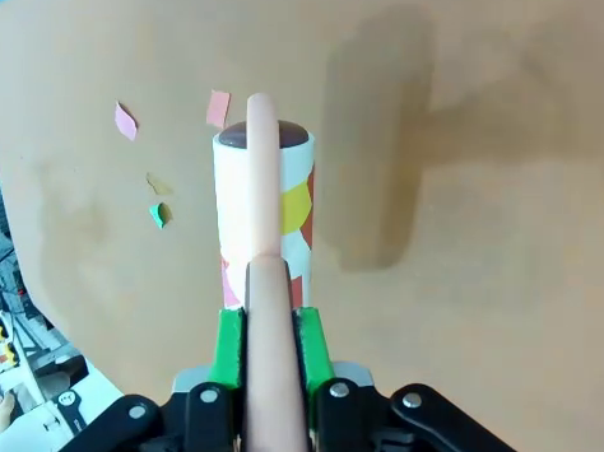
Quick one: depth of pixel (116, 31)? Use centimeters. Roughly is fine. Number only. 37
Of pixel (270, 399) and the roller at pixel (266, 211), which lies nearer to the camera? pixel (270, 399)
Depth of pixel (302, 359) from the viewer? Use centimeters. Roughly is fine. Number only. 13
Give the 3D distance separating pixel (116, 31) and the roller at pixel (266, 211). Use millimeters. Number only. 302
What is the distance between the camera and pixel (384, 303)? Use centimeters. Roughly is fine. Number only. 27
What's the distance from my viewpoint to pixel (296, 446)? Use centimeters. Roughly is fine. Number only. 10
